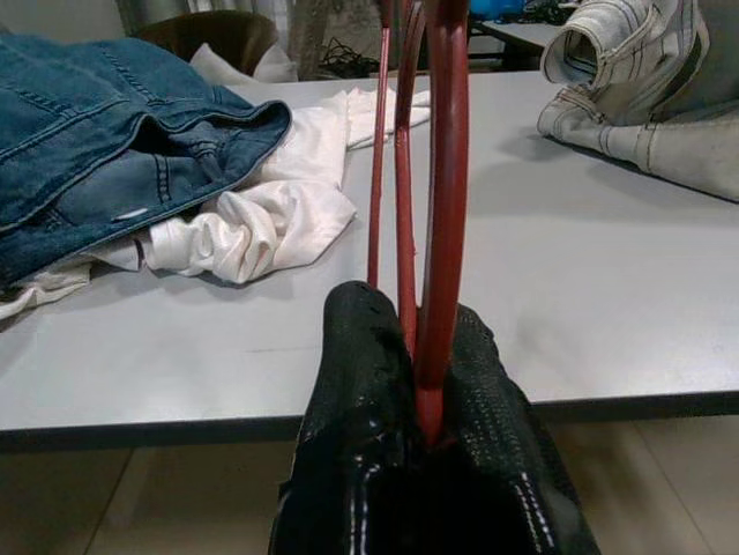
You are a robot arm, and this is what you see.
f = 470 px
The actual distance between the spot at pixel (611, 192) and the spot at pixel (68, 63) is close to 44.2 cm.
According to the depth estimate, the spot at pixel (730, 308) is 25.5 cm from the camera.
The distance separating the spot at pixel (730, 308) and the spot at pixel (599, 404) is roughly 11.3 cm.
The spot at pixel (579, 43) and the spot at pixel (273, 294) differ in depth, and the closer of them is the spot at pixel (273, 294).
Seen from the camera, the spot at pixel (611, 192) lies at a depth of 38.2 cm.
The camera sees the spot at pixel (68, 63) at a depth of 35.6 cm.
